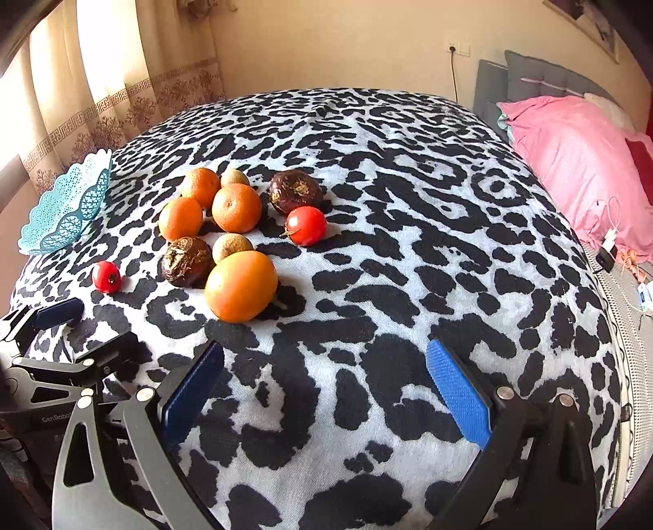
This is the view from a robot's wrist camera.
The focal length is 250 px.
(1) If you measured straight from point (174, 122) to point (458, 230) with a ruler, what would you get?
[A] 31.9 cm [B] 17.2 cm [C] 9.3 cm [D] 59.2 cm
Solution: D
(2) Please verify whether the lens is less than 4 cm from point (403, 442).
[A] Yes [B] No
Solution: B
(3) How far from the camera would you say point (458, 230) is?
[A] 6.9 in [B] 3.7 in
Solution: A
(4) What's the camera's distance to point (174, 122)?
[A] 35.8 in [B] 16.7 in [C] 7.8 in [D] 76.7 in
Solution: B
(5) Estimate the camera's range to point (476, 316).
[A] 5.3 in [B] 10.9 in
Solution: A
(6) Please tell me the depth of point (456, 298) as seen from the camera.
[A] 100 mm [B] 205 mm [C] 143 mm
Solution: C
